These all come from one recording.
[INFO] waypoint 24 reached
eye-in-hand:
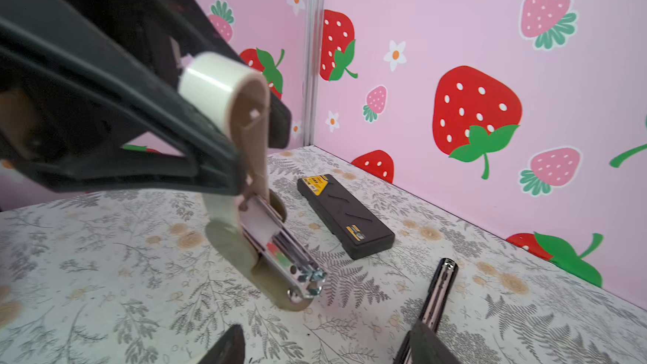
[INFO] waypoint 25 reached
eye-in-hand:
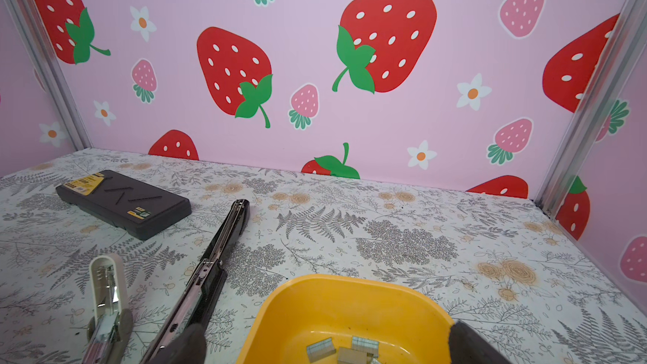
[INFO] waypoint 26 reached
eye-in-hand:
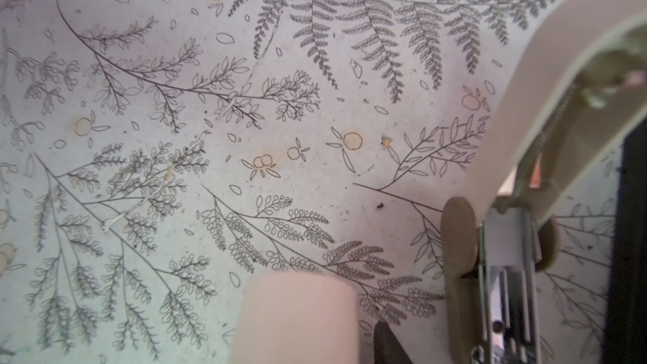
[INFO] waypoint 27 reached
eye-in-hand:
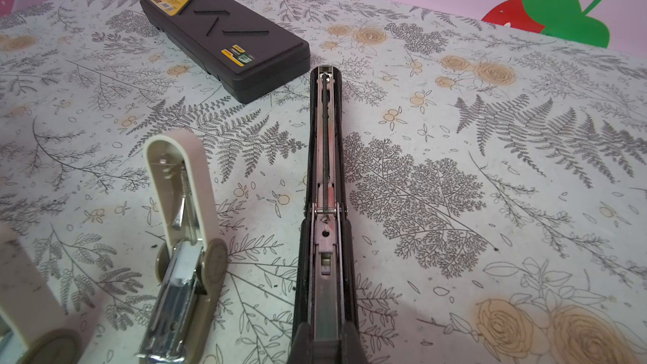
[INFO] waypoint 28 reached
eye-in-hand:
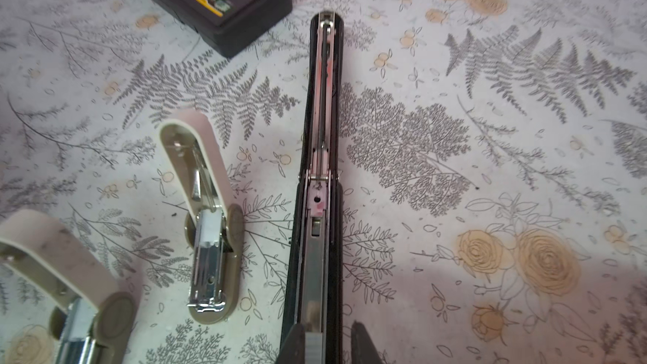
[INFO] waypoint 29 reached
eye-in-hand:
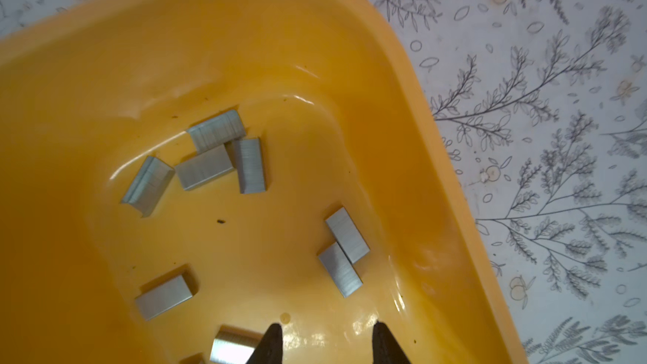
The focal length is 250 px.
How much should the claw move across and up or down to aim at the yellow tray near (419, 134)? 2.8 cm to the right, 7.0 cm up
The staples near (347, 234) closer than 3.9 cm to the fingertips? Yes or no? No
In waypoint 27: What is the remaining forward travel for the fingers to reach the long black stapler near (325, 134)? 11.2 cm
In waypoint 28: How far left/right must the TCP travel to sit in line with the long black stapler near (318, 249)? 0.3 cm to the left
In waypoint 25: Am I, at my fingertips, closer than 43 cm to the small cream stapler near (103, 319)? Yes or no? Yes
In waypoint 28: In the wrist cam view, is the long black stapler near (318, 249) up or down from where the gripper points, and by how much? 0.2 cm up
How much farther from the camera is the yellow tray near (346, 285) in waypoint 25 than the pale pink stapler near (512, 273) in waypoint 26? 15.7 cm
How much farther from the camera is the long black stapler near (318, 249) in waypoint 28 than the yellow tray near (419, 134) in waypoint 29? 6.2 cm
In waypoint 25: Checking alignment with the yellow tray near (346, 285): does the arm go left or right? Right
